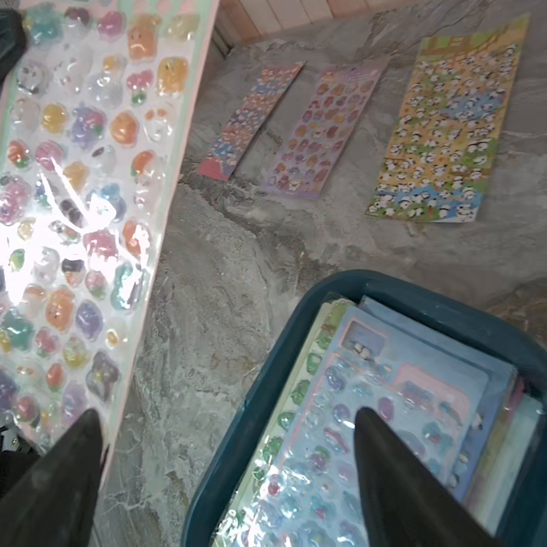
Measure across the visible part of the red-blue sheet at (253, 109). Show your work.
Actual span ≈ 21.8 cm
Opposite edges: (209, 176), (284, 65)
Apparent span = √((284 - 209)² + (176 - 65)²) = 134 px
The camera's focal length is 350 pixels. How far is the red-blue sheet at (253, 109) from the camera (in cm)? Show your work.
Depth = focal length × actual span / apparent span = 350 × 21.8 / 134 = 56.9 cm
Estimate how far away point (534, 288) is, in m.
0.245
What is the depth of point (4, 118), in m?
0.142
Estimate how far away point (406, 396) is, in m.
0.226
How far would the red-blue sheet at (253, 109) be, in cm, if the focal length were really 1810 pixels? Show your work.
Depth = focal length × actual span / apparent span = 1810 × 21.8 / 134 = 294.5 cm
